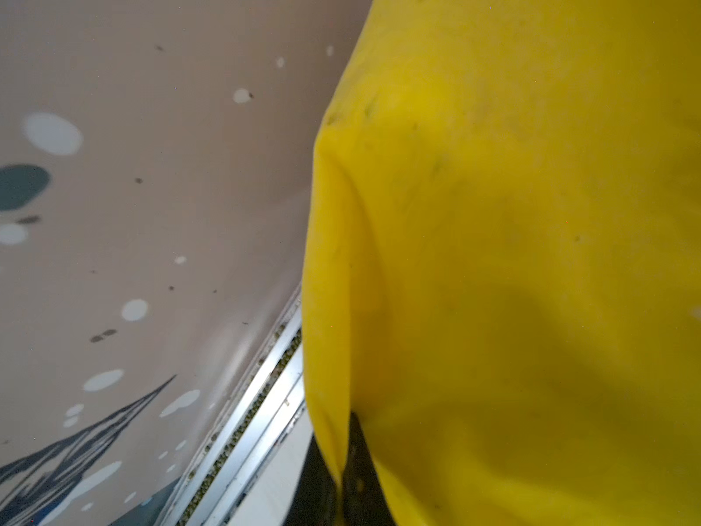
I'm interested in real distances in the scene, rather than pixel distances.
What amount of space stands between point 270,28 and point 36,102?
0.069m

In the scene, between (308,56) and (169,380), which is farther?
(169,380)

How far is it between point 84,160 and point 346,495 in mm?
105

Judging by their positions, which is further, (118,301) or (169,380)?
(169,380)

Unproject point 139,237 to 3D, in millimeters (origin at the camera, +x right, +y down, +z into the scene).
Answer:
(-77, -9, 104)

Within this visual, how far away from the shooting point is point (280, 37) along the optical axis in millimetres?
101

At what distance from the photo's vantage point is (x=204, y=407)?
229mm

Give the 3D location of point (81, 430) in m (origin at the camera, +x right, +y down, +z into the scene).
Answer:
(-0.130, 0.076, 0.137)

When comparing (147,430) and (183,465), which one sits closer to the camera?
(147,430)

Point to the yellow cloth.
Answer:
[530,272]

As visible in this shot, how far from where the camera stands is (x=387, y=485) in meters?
0.104

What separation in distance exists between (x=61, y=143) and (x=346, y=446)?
0.104 metres

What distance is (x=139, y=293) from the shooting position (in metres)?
0.119

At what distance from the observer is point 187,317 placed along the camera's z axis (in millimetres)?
151

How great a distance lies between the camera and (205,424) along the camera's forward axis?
248 mm

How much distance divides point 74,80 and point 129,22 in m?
0.019

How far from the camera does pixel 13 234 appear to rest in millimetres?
74

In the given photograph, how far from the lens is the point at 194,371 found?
0.615 ft
